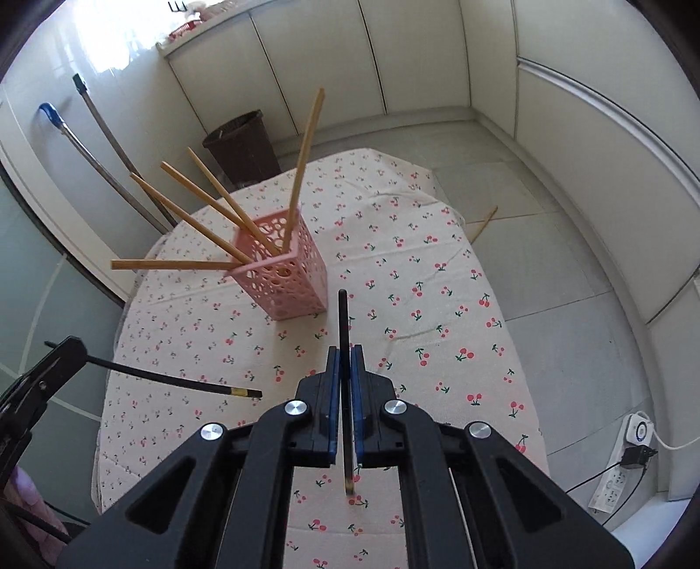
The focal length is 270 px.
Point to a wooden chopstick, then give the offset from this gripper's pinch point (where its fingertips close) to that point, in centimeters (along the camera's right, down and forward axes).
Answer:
[485,223], offset (38.3, -21.6, 52.2)

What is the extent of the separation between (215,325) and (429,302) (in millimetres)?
277

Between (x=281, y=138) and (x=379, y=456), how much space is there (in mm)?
1290

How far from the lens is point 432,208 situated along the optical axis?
1.189 ft

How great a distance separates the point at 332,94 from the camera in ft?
3.020

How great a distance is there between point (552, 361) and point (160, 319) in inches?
29.40

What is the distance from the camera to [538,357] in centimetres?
43.3

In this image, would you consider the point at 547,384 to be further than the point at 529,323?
No

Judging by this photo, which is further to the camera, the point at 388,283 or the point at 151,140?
the point at 151,140

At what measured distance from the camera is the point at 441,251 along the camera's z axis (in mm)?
314

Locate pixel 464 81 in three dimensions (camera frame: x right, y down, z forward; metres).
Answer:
(0.525, -0.910, 0.834)

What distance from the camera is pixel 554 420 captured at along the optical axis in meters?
0.354

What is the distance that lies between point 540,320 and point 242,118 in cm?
125.7

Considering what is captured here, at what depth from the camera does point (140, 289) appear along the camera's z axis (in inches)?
17.82

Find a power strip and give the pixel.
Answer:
(613, 481)

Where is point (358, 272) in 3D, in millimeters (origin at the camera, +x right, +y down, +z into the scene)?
(16, -20, 328)

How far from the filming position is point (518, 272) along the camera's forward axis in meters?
0.550

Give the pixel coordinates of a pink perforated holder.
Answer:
(285, 272)

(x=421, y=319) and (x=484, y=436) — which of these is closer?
(x=484, y=436)

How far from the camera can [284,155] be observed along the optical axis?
3.786 feet
